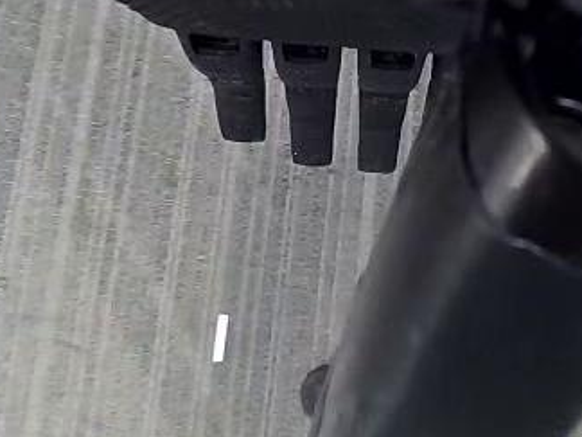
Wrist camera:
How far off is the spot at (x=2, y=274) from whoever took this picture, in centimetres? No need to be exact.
Roughly 66 centimetres
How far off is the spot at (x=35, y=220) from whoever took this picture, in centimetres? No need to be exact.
Roughly 66 centimetres
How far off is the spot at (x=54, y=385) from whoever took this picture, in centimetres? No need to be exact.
Roughly 65 centimetres
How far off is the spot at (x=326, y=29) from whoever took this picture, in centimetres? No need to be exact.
Roughly 8 centimetres
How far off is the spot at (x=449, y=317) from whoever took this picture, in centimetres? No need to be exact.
Roughly 6 centimetres
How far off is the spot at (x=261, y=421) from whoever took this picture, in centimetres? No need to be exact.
Roughly 63 centimetres
